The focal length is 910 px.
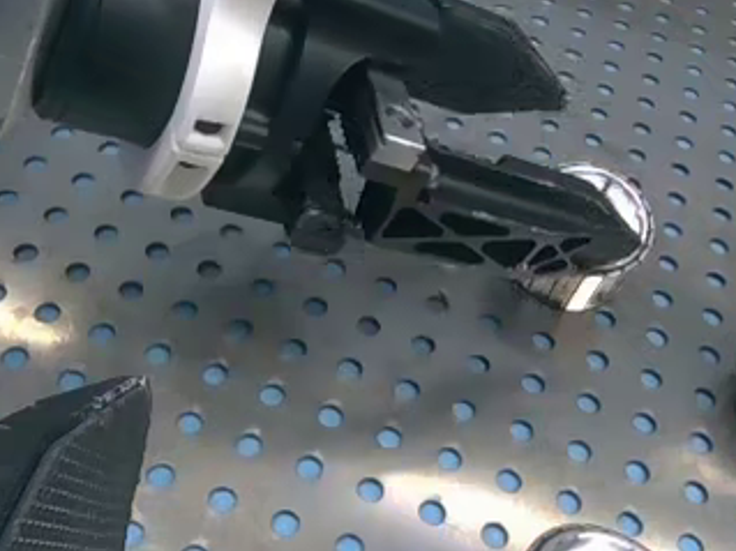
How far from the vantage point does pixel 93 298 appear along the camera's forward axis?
242 millimetres

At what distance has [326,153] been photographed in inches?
7.70

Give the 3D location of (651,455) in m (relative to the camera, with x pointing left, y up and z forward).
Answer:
(-0.077, -0.049, 0.247)

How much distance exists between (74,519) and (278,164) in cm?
11.9

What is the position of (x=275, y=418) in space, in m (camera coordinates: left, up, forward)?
(0.024, -0.036, 0.230)

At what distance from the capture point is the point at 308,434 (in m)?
0.229

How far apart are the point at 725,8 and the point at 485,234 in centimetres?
26.9

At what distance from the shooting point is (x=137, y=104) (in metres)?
0.175

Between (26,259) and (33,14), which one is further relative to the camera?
(26,259)

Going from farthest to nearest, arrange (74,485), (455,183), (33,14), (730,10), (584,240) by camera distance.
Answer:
1. (730,10)
2. (584,240)
3. (455,183)
4. (33,14)
5. (74,485)

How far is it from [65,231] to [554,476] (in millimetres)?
150

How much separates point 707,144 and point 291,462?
220 millimetres

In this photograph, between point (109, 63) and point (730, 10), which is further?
point (730, 10)

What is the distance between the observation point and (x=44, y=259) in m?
0.247

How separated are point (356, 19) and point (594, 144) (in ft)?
0.606

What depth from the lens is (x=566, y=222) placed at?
226 millimetres

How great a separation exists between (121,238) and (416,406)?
0.096 m

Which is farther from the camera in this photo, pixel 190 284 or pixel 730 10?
pixel 730 10

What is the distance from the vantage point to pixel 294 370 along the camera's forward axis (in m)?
0.240

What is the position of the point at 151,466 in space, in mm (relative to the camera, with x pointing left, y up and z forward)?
(52, -46, 214)

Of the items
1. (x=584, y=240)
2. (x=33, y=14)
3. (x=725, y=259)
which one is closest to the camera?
(x=33, y=14)

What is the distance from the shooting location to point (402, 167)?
0.600 ft

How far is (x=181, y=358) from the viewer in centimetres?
23.5
